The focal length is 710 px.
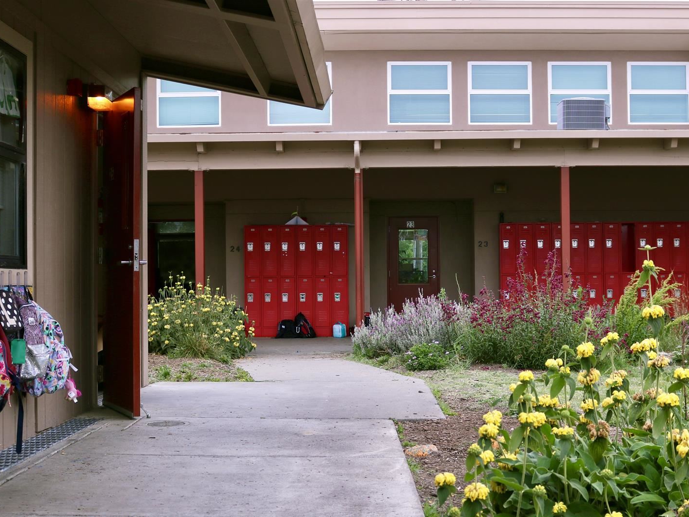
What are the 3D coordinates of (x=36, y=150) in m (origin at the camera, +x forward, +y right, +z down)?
(4.71, -2.05, -0.72)

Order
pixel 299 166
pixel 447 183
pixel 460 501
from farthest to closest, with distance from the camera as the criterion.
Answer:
pixel 447 183 → pixel 299 166 → pixel 460 501

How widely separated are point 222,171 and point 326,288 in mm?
3202

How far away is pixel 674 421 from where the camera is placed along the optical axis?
3.26 metres

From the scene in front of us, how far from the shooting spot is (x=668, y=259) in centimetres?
1413

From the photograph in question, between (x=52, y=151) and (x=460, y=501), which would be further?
(x=52, y=151)

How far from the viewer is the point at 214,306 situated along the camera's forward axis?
33.0 feet

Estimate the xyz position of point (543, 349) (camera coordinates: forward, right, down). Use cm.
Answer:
(826, 229, 105)

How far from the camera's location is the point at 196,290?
10.8m

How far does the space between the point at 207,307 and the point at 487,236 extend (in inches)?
265

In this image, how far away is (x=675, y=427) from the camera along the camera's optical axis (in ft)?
11.1

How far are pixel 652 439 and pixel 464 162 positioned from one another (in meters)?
9.40

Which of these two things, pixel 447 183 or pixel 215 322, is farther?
pixel 447 183

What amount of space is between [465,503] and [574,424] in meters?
1.10

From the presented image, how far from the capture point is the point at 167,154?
12.0m

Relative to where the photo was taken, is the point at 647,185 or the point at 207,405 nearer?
the point at 207,405

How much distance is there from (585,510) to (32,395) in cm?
348

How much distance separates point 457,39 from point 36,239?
1067 centimetres

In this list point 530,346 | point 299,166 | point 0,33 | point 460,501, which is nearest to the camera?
point 460,501

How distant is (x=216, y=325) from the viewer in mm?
9733

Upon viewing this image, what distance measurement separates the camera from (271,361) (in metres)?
9.79

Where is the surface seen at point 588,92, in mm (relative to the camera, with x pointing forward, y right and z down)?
(13883, 4711, -3209)

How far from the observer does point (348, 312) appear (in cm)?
1395
